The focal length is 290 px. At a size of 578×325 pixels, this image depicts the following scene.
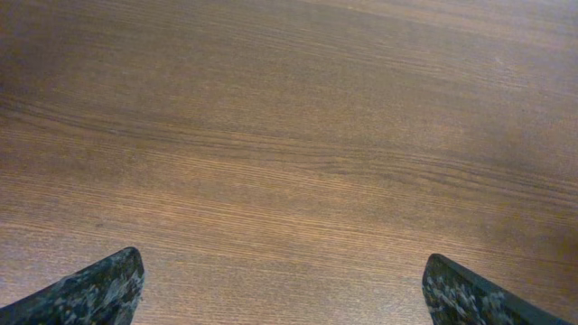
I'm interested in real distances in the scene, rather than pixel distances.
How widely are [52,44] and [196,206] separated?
0.272 meters

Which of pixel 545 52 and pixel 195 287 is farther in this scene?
pixel 545 52

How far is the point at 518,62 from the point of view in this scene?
444 millimetres

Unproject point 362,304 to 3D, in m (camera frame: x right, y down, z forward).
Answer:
(0.068, 0.133, 0.275)

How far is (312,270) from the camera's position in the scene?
281 millimetres

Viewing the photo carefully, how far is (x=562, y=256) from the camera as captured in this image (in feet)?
1.053

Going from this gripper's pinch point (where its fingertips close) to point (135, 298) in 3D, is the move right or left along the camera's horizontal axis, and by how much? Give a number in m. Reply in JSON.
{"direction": "left", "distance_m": 0.047}

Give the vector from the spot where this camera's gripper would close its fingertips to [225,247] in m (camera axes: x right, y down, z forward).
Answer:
(-0.061, 0.047, 0.184)

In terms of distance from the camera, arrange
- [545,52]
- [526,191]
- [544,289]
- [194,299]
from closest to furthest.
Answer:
[194,299] → [544,289] → [526,191] → [545,52]

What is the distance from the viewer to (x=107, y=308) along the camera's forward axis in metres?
0.077

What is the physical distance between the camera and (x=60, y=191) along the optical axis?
27.9cm

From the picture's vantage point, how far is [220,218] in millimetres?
289

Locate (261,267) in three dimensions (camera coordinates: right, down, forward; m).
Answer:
(-0.027, 0.099, 0.276)

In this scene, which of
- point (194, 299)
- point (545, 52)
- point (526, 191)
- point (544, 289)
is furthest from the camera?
point (545, 52)

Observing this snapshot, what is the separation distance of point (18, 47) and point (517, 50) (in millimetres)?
686

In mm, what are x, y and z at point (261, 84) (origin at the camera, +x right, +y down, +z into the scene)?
(-36, -98, 364)

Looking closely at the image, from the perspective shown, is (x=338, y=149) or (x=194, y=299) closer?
(x=194, y=299)

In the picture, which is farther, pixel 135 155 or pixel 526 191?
pixel 526 191

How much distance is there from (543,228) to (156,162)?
0.436m

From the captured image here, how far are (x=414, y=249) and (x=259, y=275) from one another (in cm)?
16.1

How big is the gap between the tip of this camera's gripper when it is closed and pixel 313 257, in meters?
0.201

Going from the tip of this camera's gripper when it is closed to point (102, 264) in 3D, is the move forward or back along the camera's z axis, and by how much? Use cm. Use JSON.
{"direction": "back", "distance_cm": 1.9}

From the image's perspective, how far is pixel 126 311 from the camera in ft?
0.278

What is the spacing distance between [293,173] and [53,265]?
0.234m

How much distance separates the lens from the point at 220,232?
0.284 m

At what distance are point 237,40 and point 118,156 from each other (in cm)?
20.9

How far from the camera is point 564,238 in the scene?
33.1 centimetres
